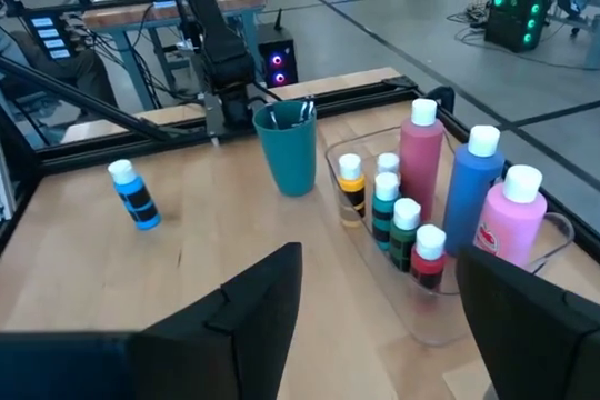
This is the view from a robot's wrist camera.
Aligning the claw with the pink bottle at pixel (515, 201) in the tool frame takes 130 mm to the right and 55 mm down.
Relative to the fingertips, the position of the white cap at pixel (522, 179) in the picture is higher.
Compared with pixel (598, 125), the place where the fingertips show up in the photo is lower.
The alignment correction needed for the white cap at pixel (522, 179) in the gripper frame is 132 mm to the right and 34 mm down.
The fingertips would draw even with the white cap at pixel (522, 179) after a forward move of 187 mm.
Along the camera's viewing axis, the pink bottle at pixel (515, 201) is 306 mm out.
